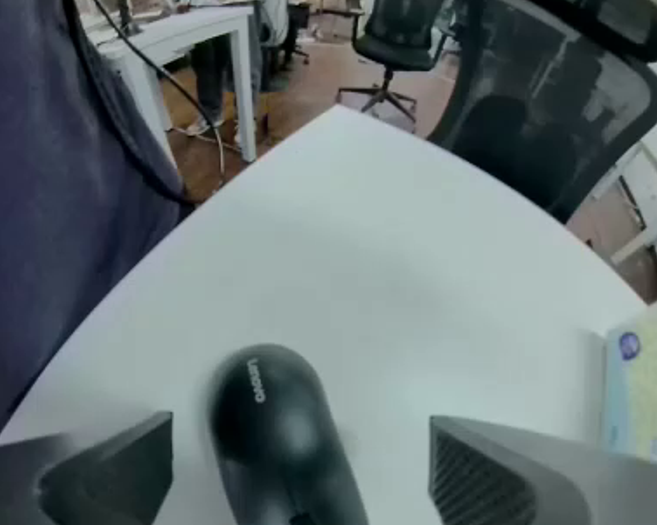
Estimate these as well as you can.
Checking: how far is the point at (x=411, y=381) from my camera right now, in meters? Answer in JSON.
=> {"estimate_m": 0.137}
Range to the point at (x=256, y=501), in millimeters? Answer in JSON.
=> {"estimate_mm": 56}
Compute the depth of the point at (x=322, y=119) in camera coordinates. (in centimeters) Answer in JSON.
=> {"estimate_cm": 27.6}
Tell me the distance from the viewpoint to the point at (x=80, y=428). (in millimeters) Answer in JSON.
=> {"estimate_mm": 92}
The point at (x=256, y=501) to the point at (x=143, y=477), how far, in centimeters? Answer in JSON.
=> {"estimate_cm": 3.4}
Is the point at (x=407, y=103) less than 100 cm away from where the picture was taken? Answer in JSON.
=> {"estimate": false}
